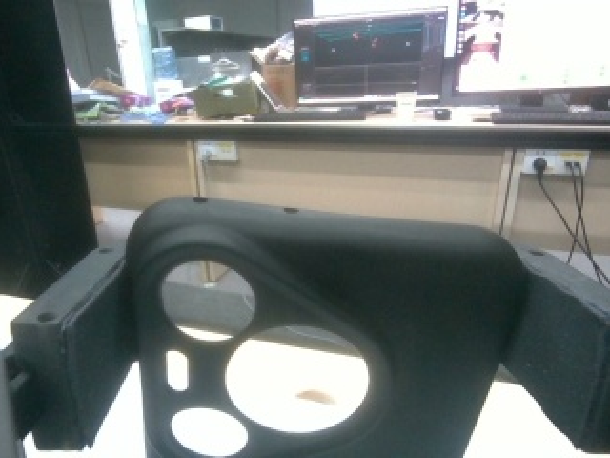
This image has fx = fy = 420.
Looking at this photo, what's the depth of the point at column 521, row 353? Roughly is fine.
9 cm
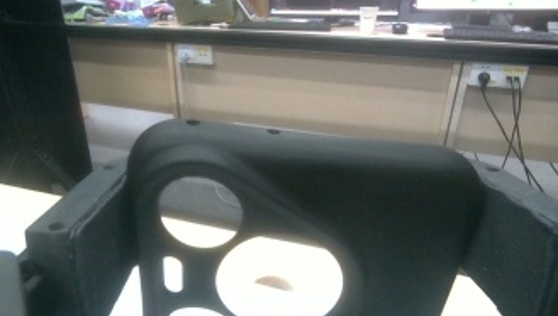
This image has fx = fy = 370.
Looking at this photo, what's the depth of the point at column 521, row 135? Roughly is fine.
141 cm
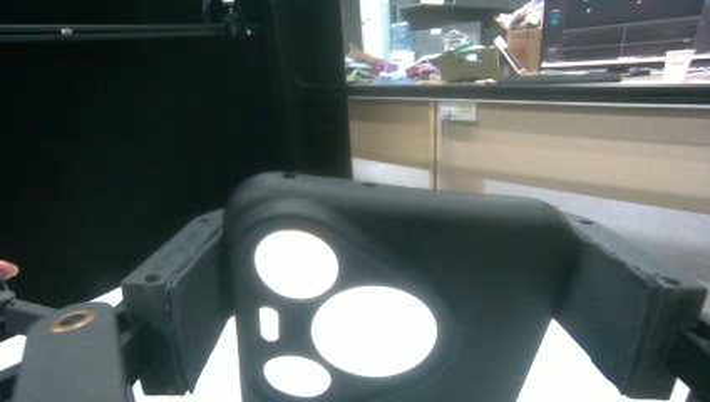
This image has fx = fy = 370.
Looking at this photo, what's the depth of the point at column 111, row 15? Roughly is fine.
108 cm
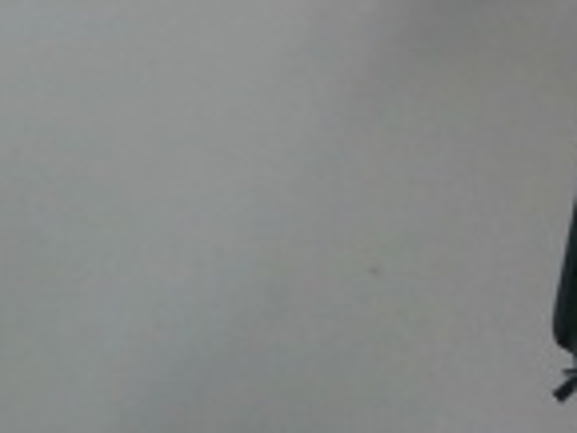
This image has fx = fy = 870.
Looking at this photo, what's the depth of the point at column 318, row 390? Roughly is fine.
20 cm
